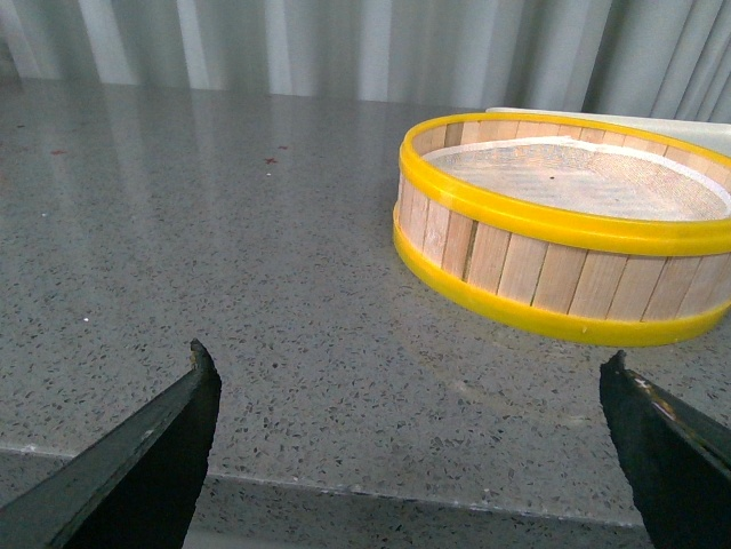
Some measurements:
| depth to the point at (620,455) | 9.2 cm. |
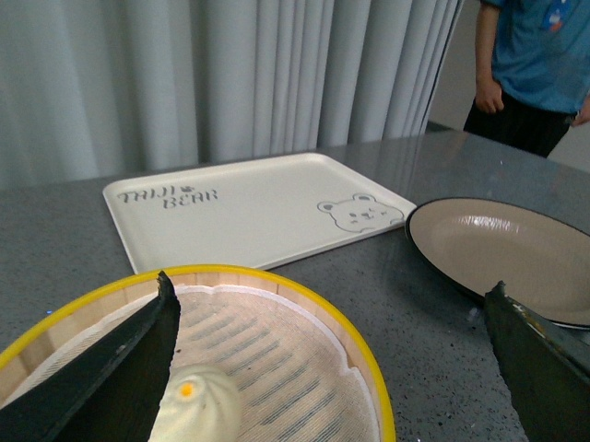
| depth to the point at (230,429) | 19.5 cm. |
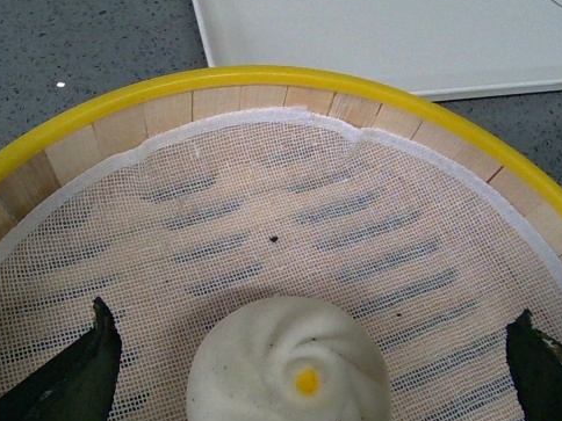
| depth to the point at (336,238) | 17.5 cm. |
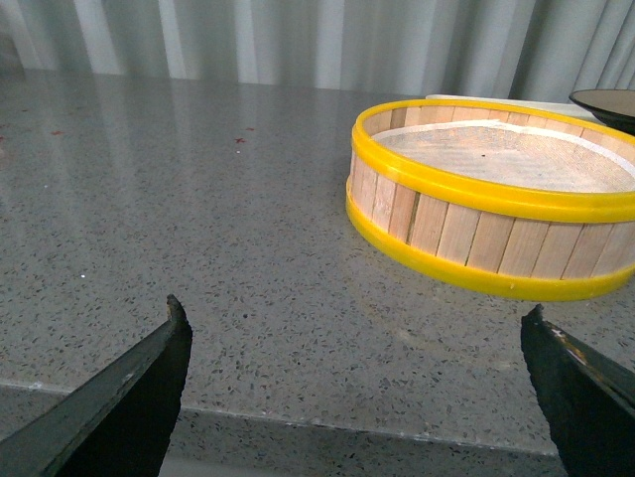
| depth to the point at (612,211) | 20.2 cm. |
